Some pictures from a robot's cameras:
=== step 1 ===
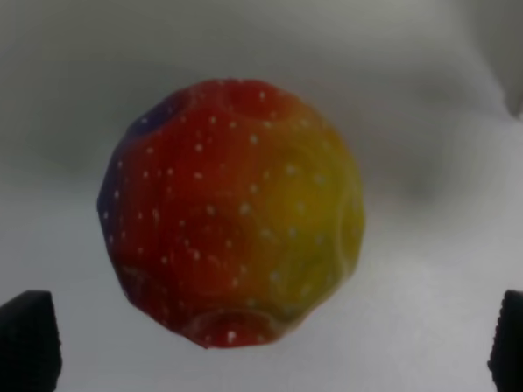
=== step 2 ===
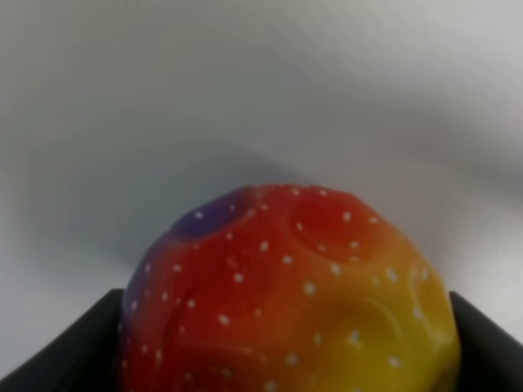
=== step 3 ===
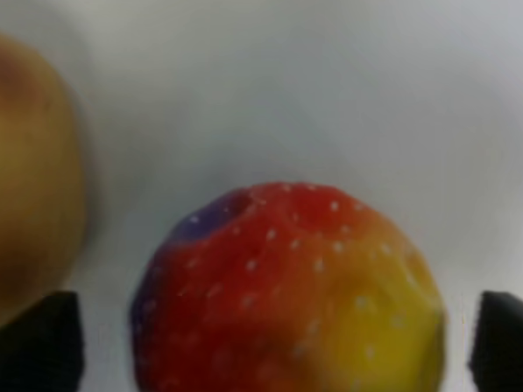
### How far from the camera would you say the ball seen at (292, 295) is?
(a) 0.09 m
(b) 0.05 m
a

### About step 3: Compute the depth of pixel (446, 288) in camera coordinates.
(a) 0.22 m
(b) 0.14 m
b

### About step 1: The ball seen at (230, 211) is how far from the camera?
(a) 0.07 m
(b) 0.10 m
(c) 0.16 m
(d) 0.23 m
b

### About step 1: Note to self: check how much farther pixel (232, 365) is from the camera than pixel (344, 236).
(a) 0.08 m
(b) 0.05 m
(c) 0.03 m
b

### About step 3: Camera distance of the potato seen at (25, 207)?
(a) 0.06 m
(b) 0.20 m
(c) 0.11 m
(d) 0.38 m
c

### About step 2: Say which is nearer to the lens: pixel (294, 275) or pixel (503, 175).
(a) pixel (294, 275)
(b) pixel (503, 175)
a

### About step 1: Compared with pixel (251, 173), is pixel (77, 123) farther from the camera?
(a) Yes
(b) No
a

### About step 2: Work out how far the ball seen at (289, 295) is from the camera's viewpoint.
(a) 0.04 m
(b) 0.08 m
b

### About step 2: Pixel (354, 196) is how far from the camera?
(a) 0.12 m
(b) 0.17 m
a

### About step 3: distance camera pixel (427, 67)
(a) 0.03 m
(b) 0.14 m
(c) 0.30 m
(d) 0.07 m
b

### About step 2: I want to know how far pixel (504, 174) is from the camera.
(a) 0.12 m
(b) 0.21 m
a

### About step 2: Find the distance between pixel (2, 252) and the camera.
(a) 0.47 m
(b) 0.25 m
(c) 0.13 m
c

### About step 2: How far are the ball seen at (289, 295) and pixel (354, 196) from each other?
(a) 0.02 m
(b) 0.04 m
b

